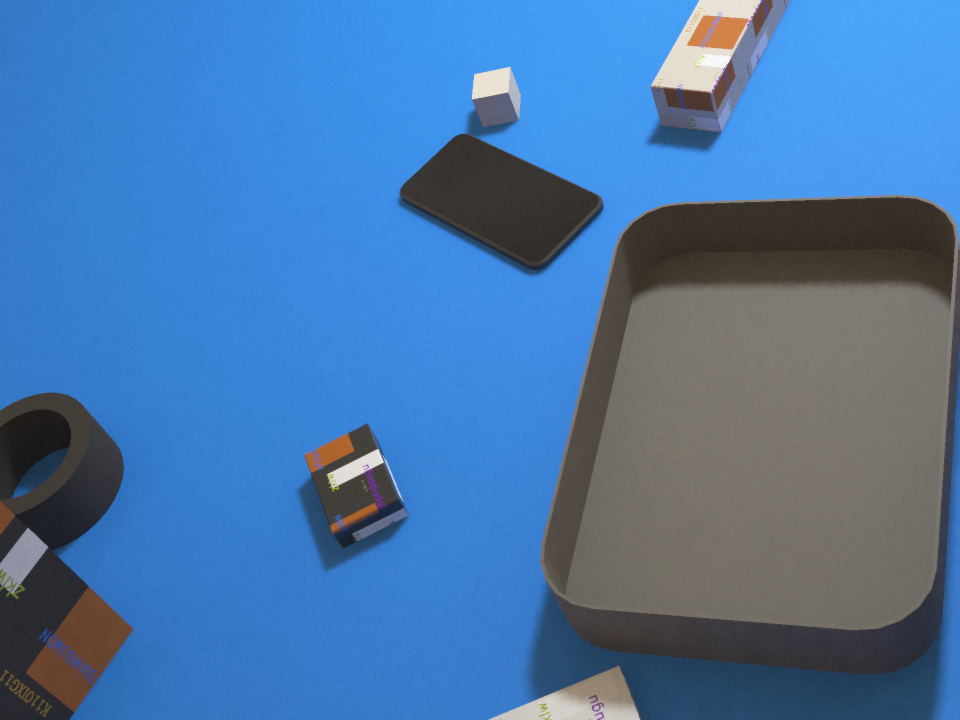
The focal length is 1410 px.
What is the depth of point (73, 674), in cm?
89.3
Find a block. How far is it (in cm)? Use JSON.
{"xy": [496, 97], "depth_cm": 110.8}
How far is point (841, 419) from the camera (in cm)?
85.8
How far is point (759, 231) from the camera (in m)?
0.944
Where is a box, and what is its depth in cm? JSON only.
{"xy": [355, 486], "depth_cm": 91.9}
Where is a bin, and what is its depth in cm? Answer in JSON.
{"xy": [766, 436], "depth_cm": 86.7}
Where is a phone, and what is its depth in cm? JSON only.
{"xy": [502, 201], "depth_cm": 106.1}
